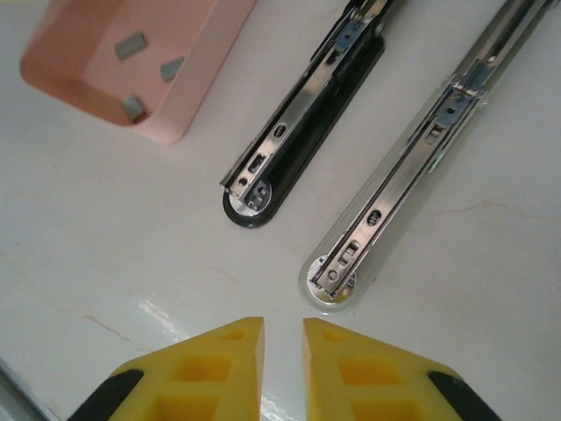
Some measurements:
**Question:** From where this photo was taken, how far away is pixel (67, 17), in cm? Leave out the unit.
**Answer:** 25.9

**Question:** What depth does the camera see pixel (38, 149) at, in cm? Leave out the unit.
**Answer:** 28.2

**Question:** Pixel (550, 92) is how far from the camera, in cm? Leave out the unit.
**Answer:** 19.8

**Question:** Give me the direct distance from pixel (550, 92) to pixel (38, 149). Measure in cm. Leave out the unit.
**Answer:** 36.7

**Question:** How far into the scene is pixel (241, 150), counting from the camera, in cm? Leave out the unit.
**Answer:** 23.7

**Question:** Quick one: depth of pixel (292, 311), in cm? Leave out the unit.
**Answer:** 20.9

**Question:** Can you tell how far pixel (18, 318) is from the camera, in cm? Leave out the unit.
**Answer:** 25.6

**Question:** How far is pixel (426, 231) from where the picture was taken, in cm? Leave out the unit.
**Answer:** 19.9

